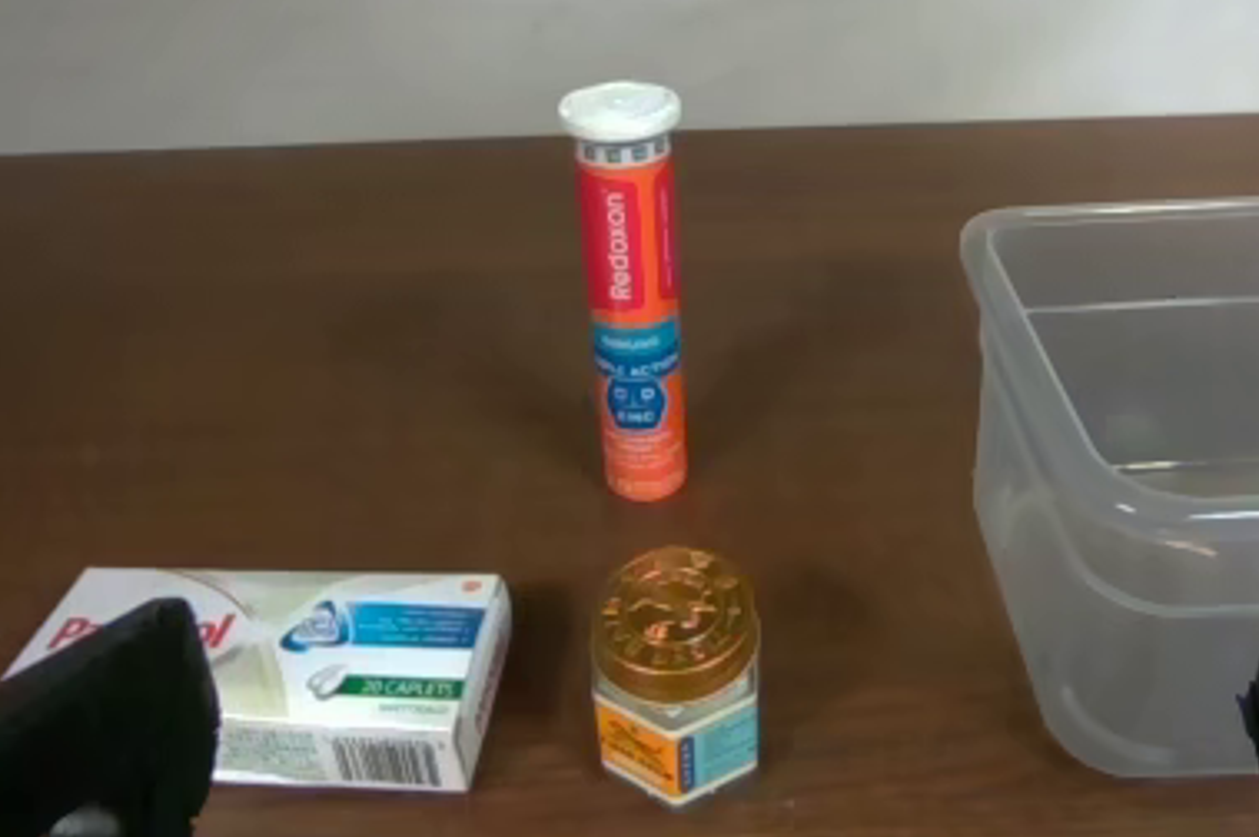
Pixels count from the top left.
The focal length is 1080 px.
width (the gold embossed lid):
0.04 m
